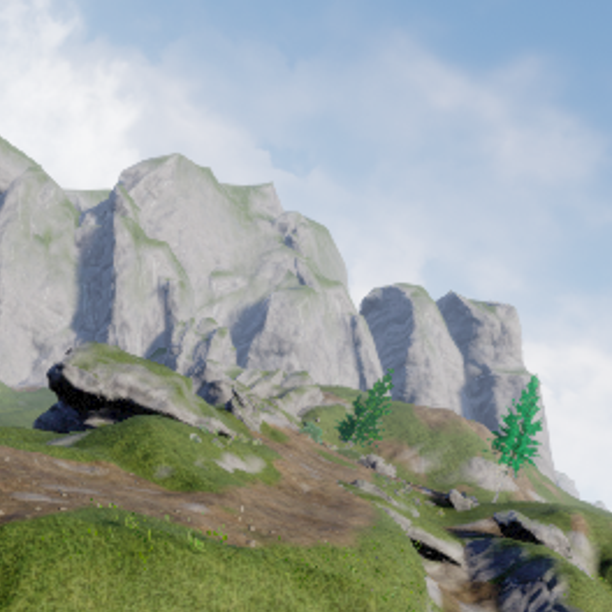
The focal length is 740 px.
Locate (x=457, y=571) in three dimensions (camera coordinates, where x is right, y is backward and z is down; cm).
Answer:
(816, -4469, 1532)

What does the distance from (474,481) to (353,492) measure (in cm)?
3651

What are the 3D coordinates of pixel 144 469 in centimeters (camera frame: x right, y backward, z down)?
(-769, -3383, 775)

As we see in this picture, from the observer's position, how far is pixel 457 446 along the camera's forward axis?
269 ft

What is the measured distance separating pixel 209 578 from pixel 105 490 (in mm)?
8329

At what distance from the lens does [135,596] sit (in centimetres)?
1806

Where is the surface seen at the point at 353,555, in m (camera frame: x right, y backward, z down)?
(1.54, -28.46, 9.42)

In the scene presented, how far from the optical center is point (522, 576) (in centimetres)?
4228

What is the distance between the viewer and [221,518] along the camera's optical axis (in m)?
28.2

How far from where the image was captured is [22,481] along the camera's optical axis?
2362 cm

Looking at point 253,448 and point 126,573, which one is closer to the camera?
point 126,573

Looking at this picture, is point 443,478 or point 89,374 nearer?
point 89,374

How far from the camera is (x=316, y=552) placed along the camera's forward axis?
27.8 meters

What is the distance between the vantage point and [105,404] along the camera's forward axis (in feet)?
156

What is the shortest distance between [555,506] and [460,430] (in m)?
25.2

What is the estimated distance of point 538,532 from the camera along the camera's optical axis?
49146 mm

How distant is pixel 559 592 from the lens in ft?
131

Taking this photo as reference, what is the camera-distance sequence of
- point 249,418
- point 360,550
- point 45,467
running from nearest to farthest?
point 45,467 < point 360,550 < point 249,418

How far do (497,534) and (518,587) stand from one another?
1138 cm

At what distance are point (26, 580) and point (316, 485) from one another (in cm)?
2758

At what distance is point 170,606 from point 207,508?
1050 cm

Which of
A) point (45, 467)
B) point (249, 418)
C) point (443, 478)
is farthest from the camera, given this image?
point (443, 478)

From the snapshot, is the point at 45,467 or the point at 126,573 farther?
the point at 45,467
